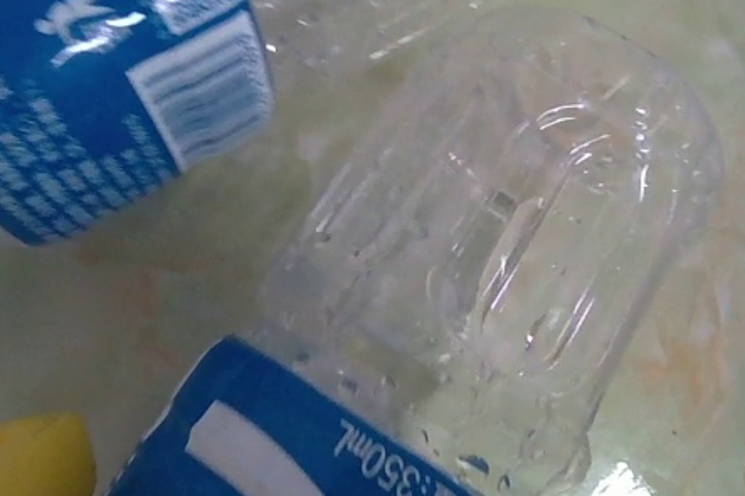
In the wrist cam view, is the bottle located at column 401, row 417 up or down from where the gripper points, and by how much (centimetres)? 4.0 centimeters down
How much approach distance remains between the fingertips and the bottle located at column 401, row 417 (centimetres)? 3.4 centimeters
